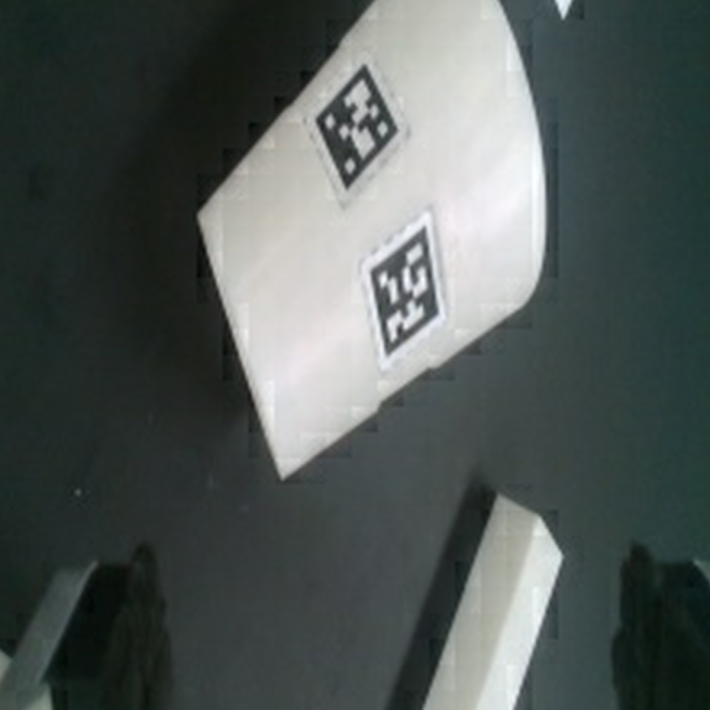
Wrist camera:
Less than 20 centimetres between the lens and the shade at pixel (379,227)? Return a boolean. true
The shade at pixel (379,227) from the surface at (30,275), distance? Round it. 12 centimetres
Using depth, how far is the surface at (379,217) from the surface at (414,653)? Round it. 14 centimetres
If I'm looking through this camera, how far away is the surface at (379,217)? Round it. 16 centimetres
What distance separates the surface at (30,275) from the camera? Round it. 18 centimetres
